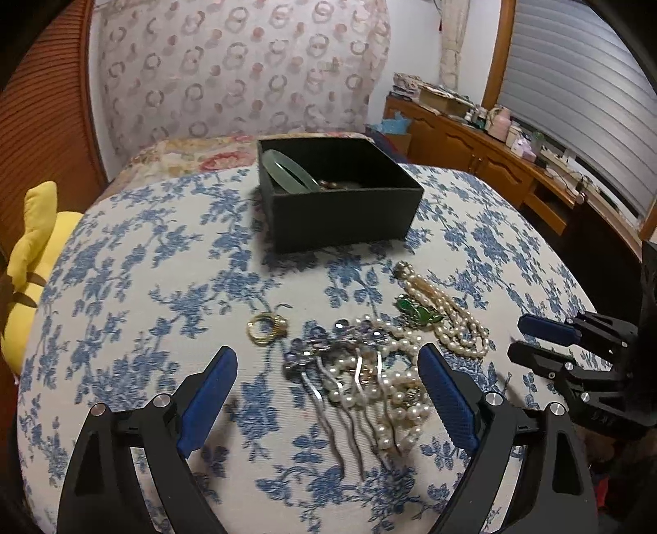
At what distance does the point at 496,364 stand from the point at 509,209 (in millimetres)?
327

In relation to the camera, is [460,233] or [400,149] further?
[400,149]

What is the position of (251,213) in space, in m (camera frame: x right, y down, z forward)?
(-0.077, -0.066, 0.239)

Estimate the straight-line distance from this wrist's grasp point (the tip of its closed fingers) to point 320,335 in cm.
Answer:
1.9

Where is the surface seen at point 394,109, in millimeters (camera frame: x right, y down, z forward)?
(575, -1466, 1763)

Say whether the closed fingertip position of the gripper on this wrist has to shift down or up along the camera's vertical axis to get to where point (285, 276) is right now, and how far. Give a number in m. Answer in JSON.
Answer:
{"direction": "up", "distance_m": 0.037}

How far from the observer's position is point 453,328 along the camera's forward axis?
0.574 feet

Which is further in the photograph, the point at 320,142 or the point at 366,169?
the point at 366,169

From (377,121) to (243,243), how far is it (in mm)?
2323

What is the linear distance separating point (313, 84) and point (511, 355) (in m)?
2.17

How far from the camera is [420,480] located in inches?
4.01

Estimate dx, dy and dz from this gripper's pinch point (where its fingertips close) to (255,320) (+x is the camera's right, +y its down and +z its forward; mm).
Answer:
(-48, -8, 31)

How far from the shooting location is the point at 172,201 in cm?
24.7

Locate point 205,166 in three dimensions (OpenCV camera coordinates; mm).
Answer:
(-528, -487, 923)

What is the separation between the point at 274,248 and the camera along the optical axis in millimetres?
201

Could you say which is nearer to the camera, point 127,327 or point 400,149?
point 127,327

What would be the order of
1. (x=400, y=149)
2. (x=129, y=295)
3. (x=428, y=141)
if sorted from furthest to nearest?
(x=400, y=149) → (x=428, y=141) → (x=129, y=295)

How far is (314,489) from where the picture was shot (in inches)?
3.84

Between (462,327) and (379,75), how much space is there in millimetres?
2310

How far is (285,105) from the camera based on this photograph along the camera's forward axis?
165.7cm

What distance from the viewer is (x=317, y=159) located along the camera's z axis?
0.27 metres

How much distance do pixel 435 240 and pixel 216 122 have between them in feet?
6.70

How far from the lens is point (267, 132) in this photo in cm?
179.1

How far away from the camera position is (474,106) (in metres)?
1.31

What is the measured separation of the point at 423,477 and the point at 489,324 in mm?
135

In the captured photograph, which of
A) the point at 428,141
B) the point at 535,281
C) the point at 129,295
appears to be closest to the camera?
the point at 129,295

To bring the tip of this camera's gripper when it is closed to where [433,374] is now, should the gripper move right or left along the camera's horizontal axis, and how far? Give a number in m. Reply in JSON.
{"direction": "right", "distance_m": 0.044}
